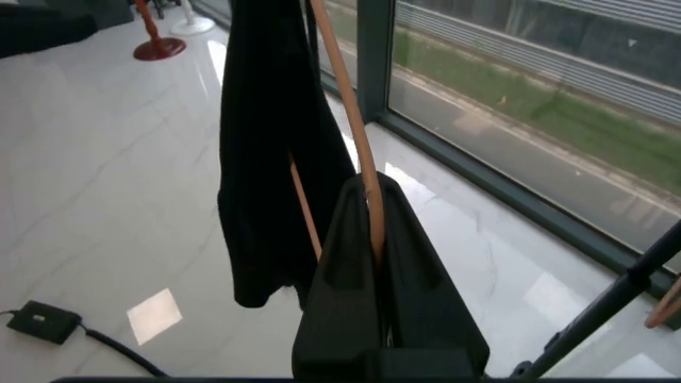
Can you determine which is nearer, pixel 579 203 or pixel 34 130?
pixel 579 203

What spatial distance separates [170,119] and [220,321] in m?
1.355

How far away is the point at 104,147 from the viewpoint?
1.850m

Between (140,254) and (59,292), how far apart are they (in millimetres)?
295

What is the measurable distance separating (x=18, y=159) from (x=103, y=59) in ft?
3.855

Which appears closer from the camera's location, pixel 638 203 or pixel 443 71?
pixel 638 203

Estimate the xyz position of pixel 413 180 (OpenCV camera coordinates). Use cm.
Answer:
(34.8, -5.1, 162.8)

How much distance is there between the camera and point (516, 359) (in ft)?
3.524

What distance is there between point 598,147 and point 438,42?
73.7 centimetres

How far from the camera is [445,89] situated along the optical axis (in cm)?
156.3

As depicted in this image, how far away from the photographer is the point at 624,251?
1.246 metres

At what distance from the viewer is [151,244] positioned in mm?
1403

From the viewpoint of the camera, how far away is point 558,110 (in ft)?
3.983

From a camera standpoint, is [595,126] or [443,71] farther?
[443,71]

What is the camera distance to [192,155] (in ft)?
5.907

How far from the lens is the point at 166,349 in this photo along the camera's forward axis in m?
1.104

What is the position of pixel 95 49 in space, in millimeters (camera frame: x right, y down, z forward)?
(-1966, -1136, 2697)

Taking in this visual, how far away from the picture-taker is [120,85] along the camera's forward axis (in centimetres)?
230.3

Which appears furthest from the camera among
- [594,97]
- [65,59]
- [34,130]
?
[65,59]

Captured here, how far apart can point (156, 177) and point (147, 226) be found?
31.6 centimetres

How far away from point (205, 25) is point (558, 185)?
9.897ft

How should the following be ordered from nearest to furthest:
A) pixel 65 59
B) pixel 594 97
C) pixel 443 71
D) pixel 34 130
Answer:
1. pixel 594 97
2. pixel 443 71
3. pixel 34 130
4. pixel 65 59

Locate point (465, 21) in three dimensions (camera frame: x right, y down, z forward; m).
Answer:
(0.485, -0.656, 1.316)
